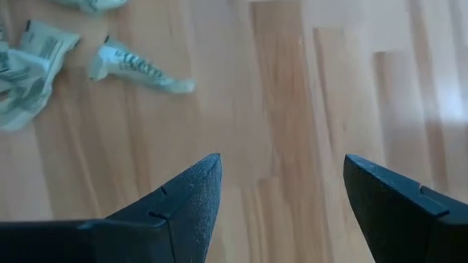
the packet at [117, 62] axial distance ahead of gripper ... 4.5 cm
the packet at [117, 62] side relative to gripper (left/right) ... Left
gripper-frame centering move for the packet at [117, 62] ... 8.7 cm to the left, then 3.5 cm up
